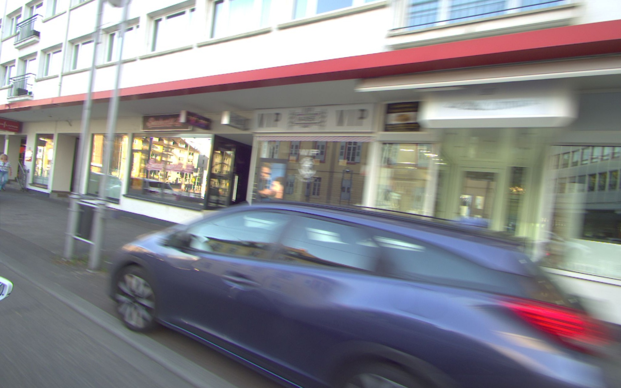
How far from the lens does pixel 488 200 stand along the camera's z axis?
9.31 meters

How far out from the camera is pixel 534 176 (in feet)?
22.7

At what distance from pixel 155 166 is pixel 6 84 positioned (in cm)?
1614

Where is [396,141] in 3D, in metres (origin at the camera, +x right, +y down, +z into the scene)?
(1.61, -1.12, 6.05)

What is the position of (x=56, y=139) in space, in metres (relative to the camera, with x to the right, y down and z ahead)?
(-13.59, -3.21, 16.95)

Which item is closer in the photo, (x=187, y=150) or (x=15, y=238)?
(x=15, y=238)

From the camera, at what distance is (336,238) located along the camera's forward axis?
3207mm

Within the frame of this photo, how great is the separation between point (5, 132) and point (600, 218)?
100ft

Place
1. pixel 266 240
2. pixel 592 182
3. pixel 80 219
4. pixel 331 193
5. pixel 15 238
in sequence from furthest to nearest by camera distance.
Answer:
pixel 331 193
pixel 592 182
pixel 15 238
pixel 80 219
pixel 266 240

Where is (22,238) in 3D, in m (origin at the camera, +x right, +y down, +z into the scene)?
(-5.80, 0.69, 6.40)

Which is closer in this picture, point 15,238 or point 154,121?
point 15,238

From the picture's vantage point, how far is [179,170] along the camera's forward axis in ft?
31.6

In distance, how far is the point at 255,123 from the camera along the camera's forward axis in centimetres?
787

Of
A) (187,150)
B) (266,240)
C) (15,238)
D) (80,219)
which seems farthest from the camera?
(187,150)

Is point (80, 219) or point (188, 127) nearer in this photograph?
point (80, 219)

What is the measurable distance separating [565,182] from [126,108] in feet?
36.0

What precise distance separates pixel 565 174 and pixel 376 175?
298cm

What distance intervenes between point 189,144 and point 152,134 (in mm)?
1782

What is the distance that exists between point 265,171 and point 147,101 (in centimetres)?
387

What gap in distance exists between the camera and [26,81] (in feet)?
51.4

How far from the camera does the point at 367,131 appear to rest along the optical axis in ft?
20.7

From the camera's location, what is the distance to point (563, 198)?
16.0ft

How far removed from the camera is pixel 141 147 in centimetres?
1113
